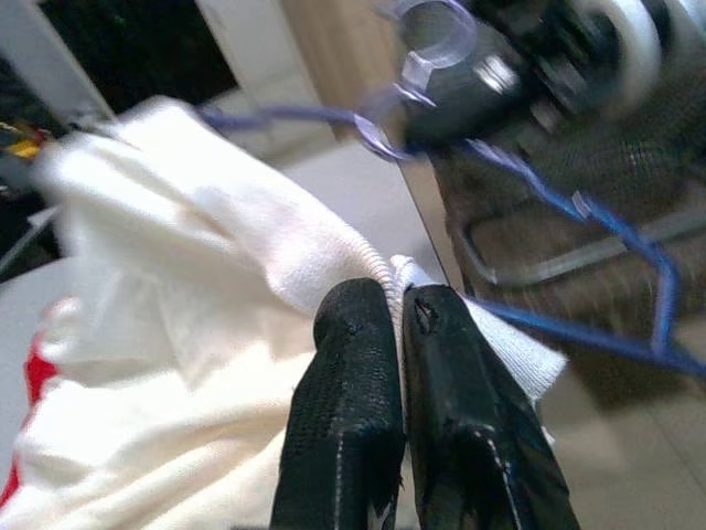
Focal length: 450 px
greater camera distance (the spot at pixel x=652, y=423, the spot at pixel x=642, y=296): the spot at pixel x=652, y=423
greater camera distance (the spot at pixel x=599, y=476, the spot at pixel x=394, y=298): the spot at pixel x=599, y=476
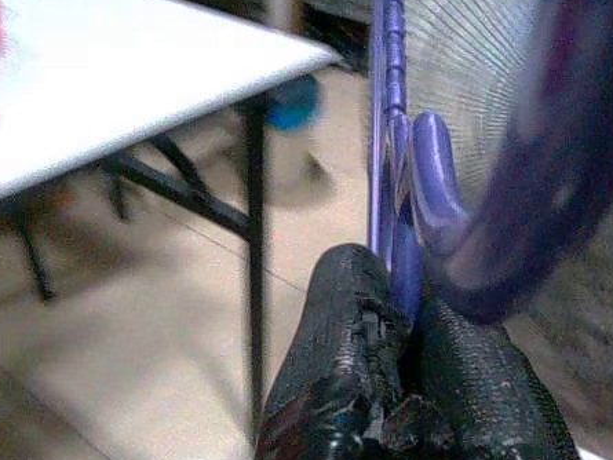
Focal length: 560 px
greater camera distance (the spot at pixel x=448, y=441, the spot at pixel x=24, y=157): the spot at pixel x=24, y=157
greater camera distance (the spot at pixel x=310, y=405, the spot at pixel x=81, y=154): the spot at pixel x=81, y=154
